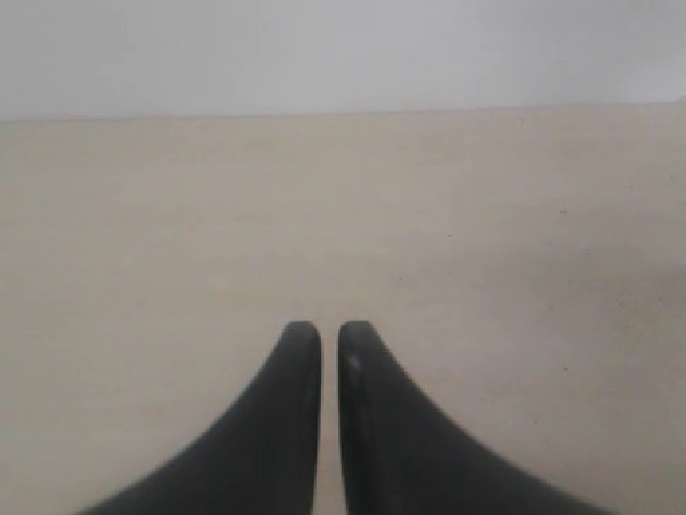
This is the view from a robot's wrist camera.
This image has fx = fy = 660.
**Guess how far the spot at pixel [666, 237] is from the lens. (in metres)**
It's about 0.486 metres away.

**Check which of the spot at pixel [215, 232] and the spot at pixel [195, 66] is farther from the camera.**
Looks like the spot at pixel [195, 66].

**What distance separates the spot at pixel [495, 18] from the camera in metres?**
Approximately 0.630 metres.

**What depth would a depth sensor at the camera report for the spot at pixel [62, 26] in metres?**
Estimated at 0.622 metres.

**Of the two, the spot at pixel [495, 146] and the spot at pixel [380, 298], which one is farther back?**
The spot at pixel [495, 146].

